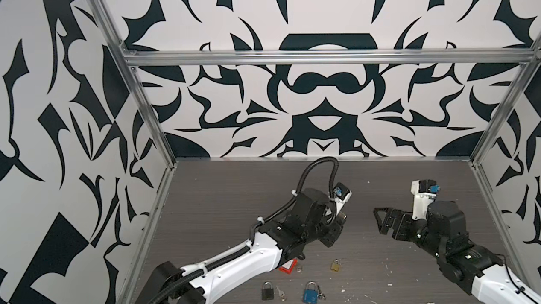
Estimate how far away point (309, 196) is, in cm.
65.3
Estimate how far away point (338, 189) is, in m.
0.724
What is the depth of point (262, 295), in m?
0.896
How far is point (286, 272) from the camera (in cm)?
94.2
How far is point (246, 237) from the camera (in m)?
0.572
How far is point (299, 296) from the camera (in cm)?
90.5
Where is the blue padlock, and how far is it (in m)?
(310, 296), 0.891 m
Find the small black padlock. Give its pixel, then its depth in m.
(267, 292), 0.901 m
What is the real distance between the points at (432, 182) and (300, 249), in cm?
33.7
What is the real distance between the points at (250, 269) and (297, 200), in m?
0.172
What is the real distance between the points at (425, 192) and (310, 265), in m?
0.416
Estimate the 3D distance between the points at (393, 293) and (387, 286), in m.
0.022
